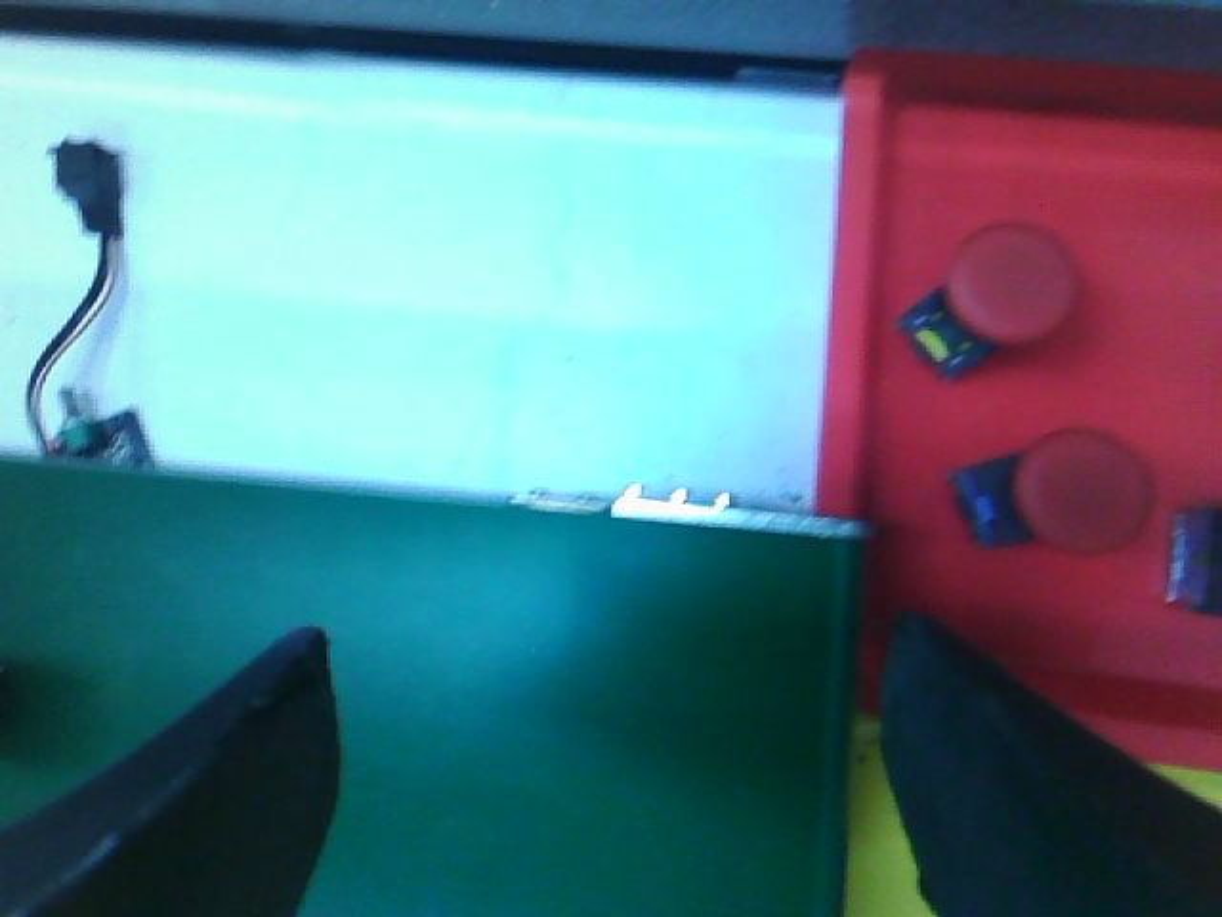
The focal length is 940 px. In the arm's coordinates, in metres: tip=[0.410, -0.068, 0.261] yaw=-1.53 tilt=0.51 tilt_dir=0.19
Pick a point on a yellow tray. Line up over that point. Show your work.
Yellow tray: at (875, 830)
Spot straight below the gripper: (672, 621)
Gap right in the image: about 0.068 m
Gap up in the image: about -0.078 m
Image right, in the arm's axes = (cos(yaw), sin(yaw)) = (cos(-1.53), sin(-1.53)) = (0.041, -0.999)
Image up, in the arm's axes = (-sin(yaw), cos(yaw)) = (0.999, 0.041)
Move = gap right * image right + gap up * image up = 0.068 * (0.041, -0.999) + (-0.078) * (0.999, 0.041) = (-0.075, -0.071) m
Target = tip + move = (0.410, -0.068) + (-0.075, -0.071) = (0.335, -0.139) m
Distance to move = sqrt((-0.075)^2 + (-0.071)^2) = 0.103 m
Lined up already (within 0.02 m)? 0.103 >= 0.02, so no
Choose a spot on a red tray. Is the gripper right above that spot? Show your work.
Red tray: at (1087, 211)
Spot straight below the gripper: (672, 621)
Gap right in the image: about 0.157 m
Gap up in the image: about 0.147 m
Image right, in the arm's axes = (cos(yaw), sin(yaw)) = (cos(-1.53), sin(-1.53)) = (0.041, -0.999)
Image up, in the arm's axes = (-sin(yaw), cos(yaw)) = (0.999, 0.041)
Move = gap right * image right + gap up * image up = 0.157 * (0.041, -0.999) + 0.147 * (0.999, 0.041) = (0.153, -0.151) m
Target = tip + move = (0.410, -0.068) + (0.153, -0.151) = (0.563, -0.219) m
Distance to move = sqrt(0.153^2 + (-0.151)^2) = 0.215 m
Lined up (within 0.02 m)? 0.215 >= 0.02, so no
